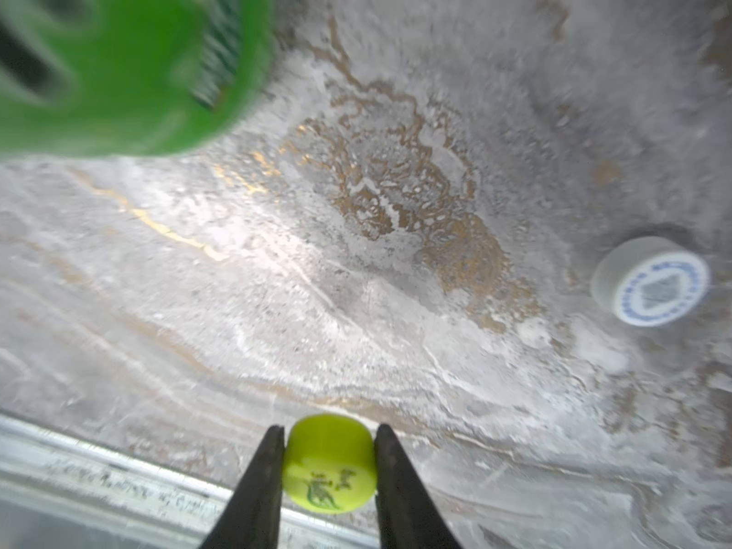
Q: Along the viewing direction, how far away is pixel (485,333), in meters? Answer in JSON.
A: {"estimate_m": 0.145}
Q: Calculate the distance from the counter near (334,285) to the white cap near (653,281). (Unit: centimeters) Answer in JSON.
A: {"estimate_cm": 11.6}
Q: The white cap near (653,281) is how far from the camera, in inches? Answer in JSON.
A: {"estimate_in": 4.8}
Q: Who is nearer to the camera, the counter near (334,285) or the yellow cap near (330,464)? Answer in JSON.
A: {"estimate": "yellow cap"}
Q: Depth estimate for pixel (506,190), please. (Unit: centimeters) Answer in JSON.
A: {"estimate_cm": 11.7}
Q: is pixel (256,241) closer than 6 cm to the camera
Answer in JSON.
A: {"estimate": false}
